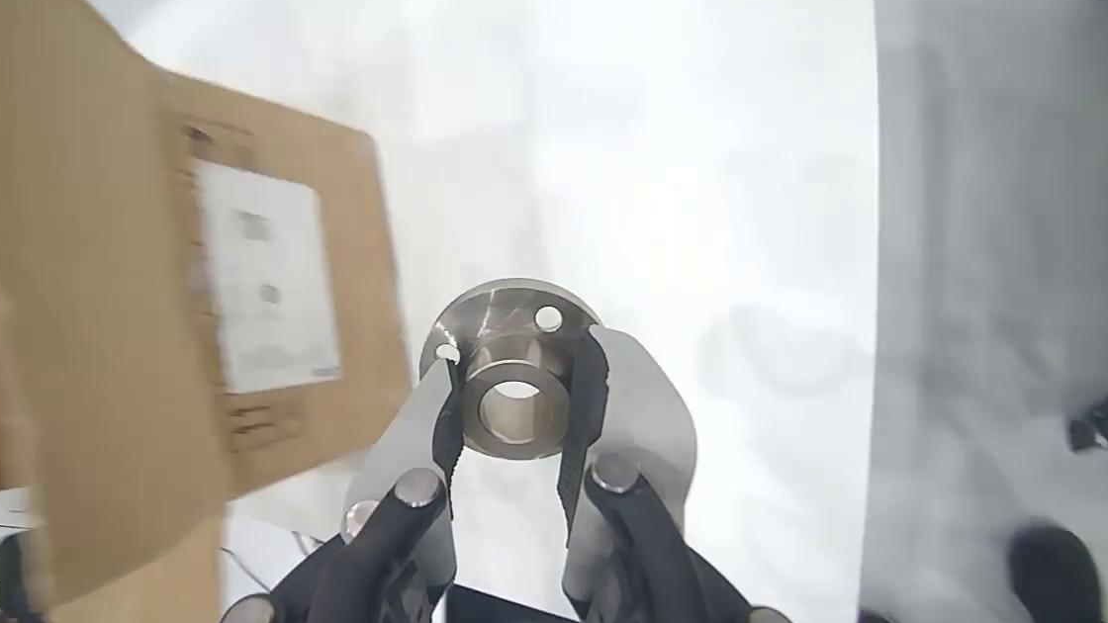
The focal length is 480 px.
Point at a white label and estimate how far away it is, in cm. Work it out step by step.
Location: (267, 276)
Edges: (253, 172), (283, 387)
Size in the image = √((283 − 253)² + (387 − 172)²) = 217 px
Physical size ≈ 13.0 cm
Depth = focal length × physical size ÷ size in the image = 480 × 13.0 ÷ 217 = 28.8 cm
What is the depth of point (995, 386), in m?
0.671
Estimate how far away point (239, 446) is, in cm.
25.8
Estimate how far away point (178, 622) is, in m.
0.258
